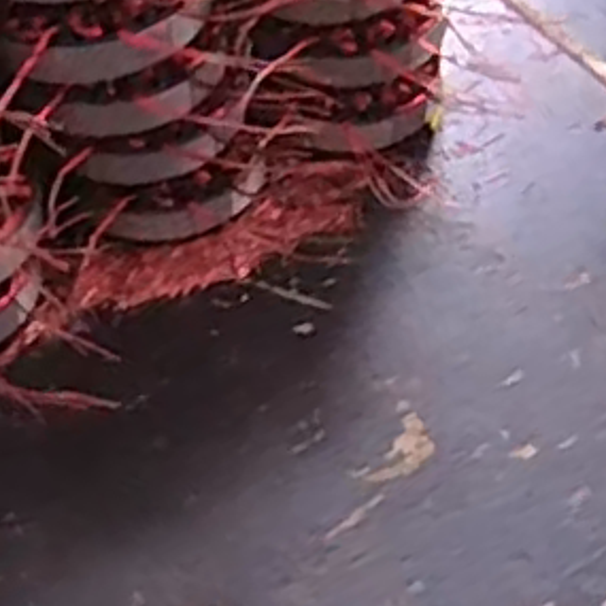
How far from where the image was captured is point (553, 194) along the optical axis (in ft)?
1.698

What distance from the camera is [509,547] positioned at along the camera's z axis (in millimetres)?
416

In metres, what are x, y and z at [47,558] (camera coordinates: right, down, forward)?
(-0.085, 0.084, 0.408)

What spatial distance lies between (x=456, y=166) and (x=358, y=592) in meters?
0.202

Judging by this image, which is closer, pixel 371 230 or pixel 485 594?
pixel 485 594

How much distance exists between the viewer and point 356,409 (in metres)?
0.450

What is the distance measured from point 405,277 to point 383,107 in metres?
0.077

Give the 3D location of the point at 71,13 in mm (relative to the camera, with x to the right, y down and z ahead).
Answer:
(-77, -96, 392)

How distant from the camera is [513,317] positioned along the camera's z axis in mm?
476

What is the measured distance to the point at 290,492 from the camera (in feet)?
1.399

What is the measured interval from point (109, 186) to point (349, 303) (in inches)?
4.15

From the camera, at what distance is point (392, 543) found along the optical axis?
1.363 ft

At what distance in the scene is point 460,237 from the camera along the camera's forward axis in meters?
0.502

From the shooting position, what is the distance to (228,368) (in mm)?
456

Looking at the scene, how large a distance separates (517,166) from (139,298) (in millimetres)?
177

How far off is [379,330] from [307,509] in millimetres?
82

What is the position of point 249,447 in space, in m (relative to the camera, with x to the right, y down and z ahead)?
(-0.019, 0.051, 0.436)

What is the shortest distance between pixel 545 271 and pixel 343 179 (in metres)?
0.094

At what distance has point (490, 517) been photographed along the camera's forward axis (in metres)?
0.423
